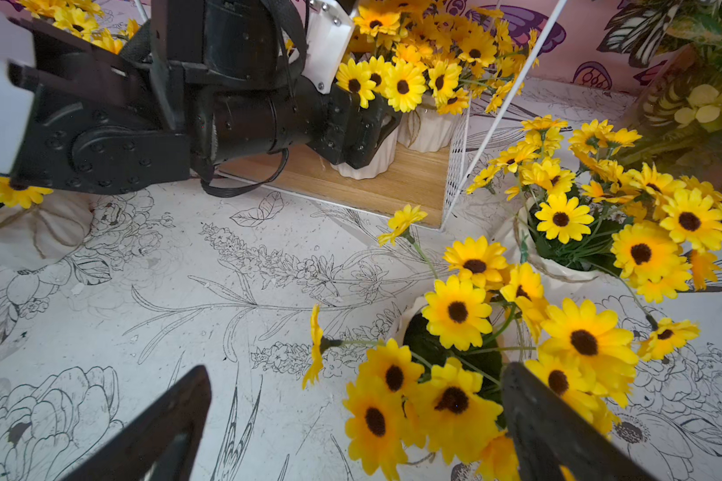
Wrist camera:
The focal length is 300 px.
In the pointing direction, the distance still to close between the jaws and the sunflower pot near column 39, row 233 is 19 cm.
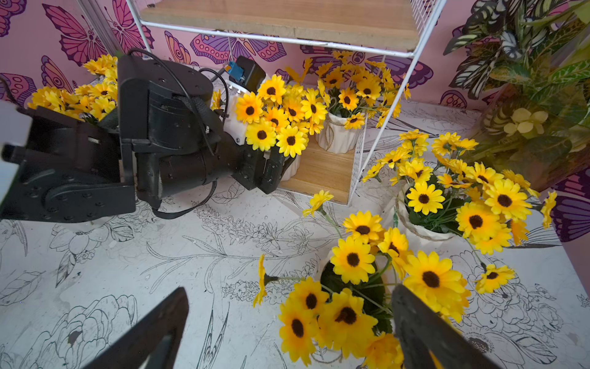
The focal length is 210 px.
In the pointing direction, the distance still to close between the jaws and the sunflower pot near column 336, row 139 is 33 cm.
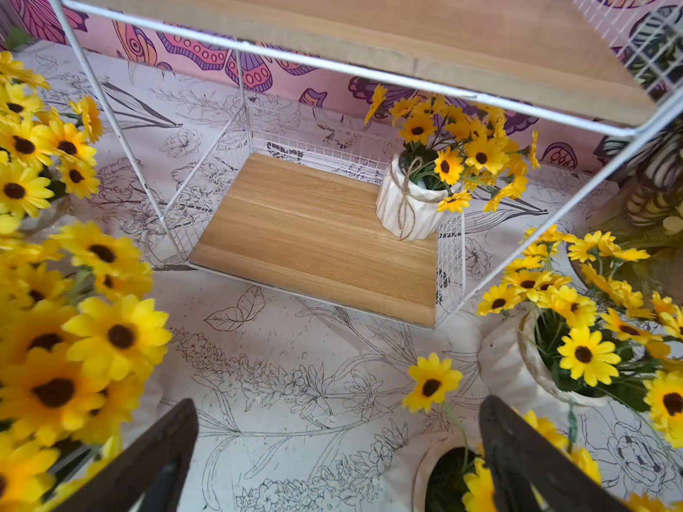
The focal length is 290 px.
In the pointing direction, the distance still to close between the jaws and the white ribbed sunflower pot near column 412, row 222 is 27 cm.
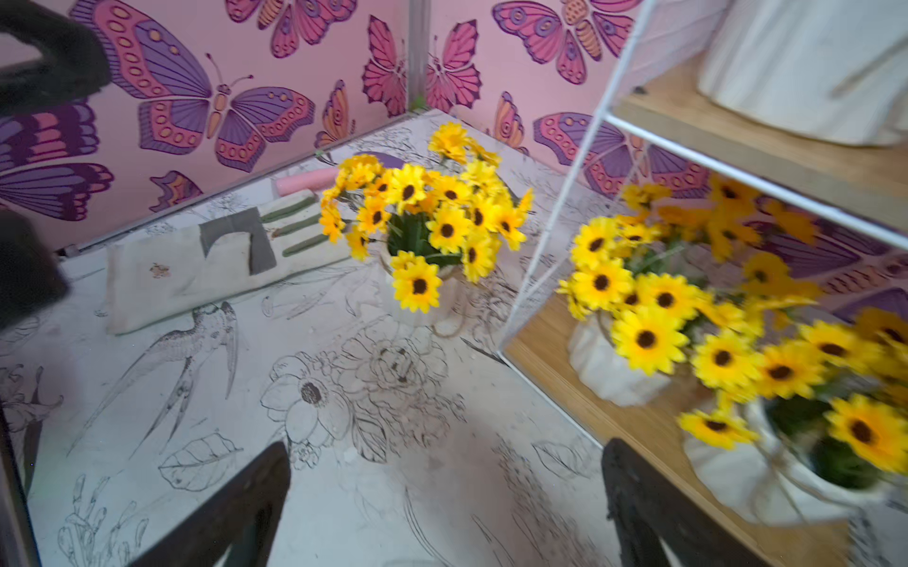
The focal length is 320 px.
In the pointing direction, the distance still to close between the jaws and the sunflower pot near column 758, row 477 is 8 cm.
